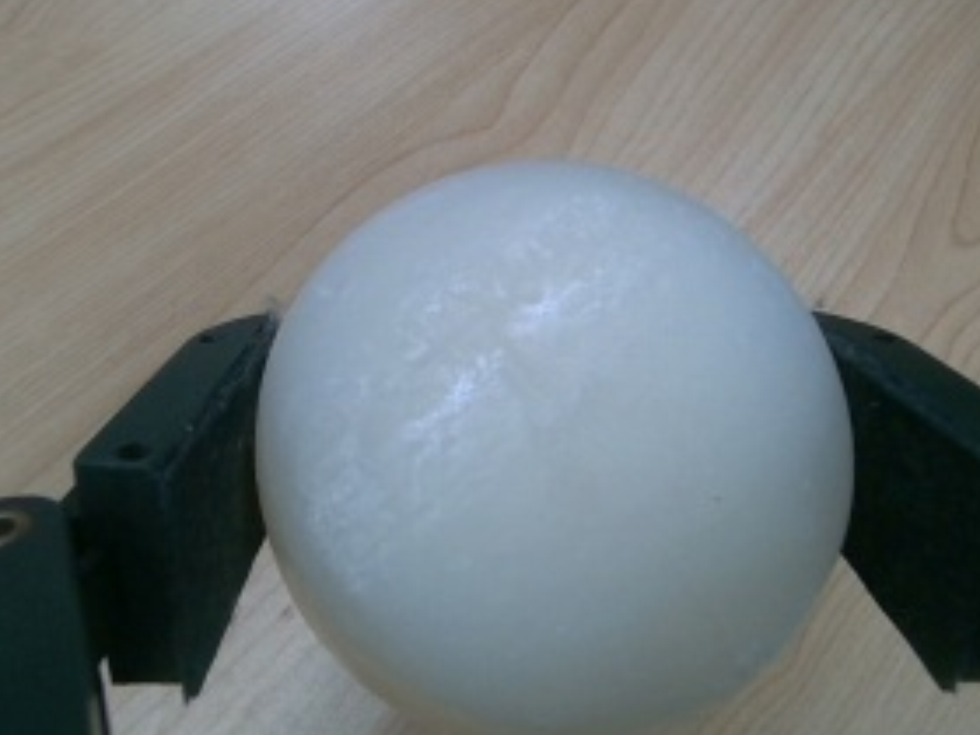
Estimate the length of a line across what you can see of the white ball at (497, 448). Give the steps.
Actual span ≈ 5.9 cm
Edges: (260, 448), (848, 448)
Apparent span = 848 − 260 = 588 px
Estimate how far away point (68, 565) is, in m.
0.061
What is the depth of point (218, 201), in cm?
21.0
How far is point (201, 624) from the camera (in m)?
0.074
